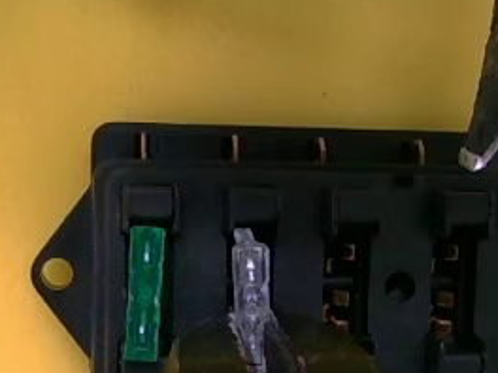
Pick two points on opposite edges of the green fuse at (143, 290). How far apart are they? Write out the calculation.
Real size ≈ 1.9 cm
Edges: (139, 363), (148, 226)
Size in the image = √((148 - 139)² + (363 - 226)²) = 137 px
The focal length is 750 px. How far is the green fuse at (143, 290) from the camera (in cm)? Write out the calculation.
Distance = focal length × real size / size in the image = 750 × 1.9 / 137 = 10.4 cm
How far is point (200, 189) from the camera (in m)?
0.109
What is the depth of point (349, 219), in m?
0.111
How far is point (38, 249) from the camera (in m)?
0.128
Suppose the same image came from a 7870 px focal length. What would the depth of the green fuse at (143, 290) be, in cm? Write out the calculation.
Distance = focal length × real size / size in the image = 7870 × 1.9 / 137 = 109.1 cm
